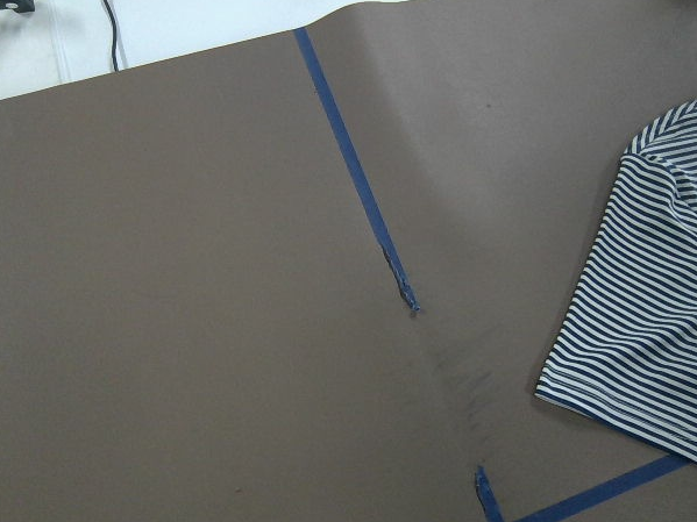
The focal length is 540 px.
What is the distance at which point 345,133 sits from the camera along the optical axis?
41.7 centimetres

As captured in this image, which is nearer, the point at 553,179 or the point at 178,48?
the point at 553,179

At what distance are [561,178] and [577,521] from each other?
0.791 feet

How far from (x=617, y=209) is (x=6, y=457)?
44.7cm

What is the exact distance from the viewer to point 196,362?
0.354 meters

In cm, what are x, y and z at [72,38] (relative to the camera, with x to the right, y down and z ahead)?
(-27.6, -22.3, 54.1)

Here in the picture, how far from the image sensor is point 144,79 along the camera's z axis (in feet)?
1.382

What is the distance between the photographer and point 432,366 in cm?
36.2

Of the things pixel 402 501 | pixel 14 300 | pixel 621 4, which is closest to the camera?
pixel 402 501

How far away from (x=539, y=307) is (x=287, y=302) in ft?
0.578

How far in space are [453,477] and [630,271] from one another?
0.198 m

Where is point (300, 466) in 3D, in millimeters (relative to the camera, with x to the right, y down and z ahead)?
(-30, 129, 337)

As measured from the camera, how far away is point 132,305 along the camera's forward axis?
364 millimetres

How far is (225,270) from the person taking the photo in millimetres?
375

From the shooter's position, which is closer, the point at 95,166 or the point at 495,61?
the point at 95,166

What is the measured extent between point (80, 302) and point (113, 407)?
7.5cm

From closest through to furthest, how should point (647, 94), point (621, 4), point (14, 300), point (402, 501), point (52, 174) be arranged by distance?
point (402, 501) → point (14, 300) → point (52, 174) → point (647, 94) → point (621, 4)

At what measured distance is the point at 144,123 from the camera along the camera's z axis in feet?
1.341

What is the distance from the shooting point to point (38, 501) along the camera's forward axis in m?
0.321

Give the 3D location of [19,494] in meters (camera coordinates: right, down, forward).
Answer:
(-0.198, 0.141, 0.322)

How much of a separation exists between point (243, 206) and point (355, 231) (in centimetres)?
8.3

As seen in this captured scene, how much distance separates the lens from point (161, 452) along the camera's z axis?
1.098 ft
